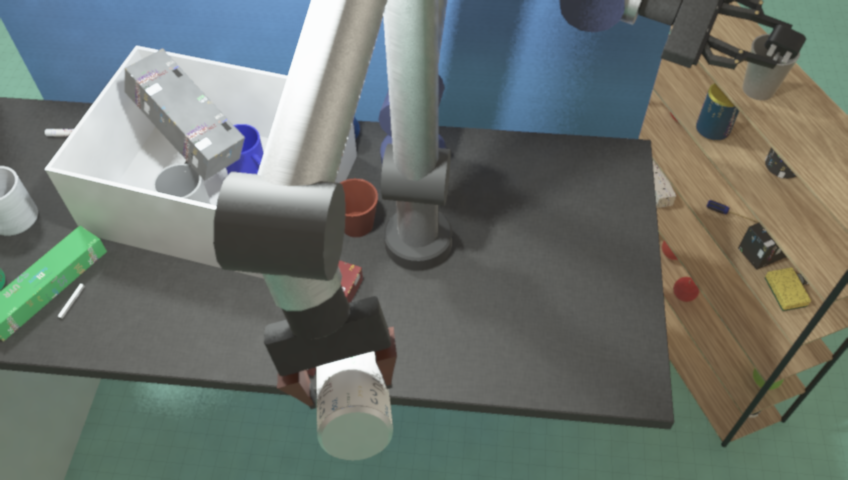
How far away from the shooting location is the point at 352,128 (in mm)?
1461

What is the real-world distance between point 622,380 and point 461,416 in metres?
0.93

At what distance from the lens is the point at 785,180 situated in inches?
66.81

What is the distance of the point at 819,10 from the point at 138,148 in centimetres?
260.7

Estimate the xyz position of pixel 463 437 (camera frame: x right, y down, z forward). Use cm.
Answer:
(10.0, 50.2, 208.9)

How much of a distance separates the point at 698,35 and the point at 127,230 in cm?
94.4

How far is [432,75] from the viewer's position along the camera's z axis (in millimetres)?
1061

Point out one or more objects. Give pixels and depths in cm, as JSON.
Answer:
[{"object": "can", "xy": [353, 408], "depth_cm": 78.7}, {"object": "cup", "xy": [359, 203], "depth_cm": 143.0}]

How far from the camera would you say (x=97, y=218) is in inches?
53.91

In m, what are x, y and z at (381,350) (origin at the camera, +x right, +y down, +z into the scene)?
(-0.042, 0.109, 0.809)

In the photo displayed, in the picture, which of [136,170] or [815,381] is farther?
[815,381]

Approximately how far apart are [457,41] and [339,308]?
930 mm

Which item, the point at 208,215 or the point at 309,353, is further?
the point at 208,215

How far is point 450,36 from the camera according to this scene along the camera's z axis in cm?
156.1

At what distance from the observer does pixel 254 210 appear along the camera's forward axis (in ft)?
2.26

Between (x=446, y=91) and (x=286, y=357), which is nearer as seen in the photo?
(x=286, y=357)

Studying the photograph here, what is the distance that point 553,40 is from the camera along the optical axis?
5.065ft

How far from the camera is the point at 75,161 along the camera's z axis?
4.441 ft
